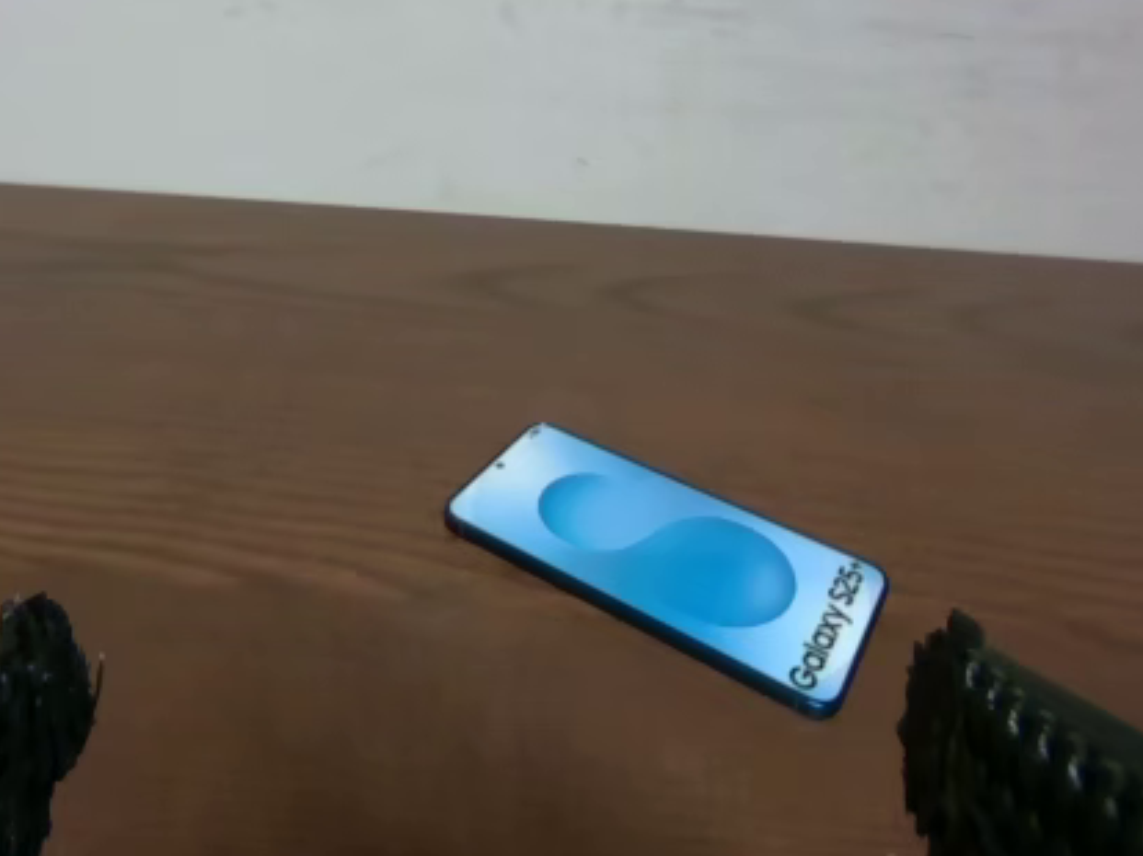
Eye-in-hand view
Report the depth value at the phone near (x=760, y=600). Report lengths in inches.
Somewhere near 12.7 in.
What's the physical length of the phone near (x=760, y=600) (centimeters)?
Somewhere around 15.7 cm.
